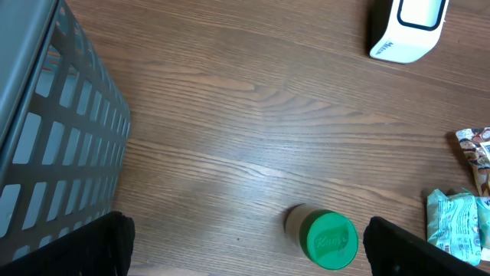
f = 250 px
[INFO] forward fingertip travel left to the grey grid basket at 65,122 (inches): 3
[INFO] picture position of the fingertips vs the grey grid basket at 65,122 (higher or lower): lower
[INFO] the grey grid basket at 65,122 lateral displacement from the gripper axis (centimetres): left: 11
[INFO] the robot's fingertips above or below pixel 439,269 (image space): above
